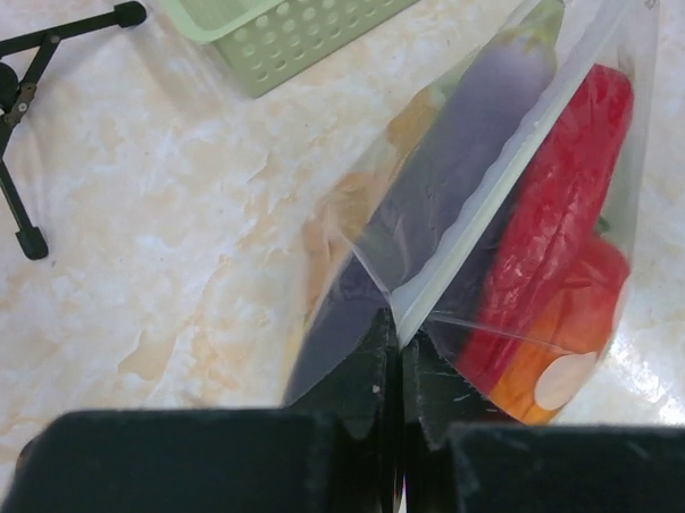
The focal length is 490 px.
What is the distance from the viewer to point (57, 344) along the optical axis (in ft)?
1.14

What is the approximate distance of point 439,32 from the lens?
0.36 m

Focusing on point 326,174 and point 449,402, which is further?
point 326,174

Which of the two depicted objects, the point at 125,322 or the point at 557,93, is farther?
the point at 125,322

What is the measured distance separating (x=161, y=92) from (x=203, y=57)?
4.1cm

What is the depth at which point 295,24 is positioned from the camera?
0.32 metres

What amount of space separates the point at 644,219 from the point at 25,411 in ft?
1.41

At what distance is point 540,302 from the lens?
0.15m

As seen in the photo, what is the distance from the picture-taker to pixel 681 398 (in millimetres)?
284

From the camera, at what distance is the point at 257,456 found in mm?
33

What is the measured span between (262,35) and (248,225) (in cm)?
12.1

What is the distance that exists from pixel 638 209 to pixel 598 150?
0.19 metres

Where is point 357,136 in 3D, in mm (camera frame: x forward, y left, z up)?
(350, -11, 85)

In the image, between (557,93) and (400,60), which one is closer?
(557,93)

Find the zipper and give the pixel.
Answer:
(503,194)

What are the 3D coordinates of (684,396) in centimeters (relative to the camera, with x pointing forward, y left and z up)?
(28.4, -21.5, -8.8)

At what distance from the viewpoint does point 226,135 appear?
0.36m

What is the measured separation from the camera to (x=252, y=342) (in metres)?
0.33
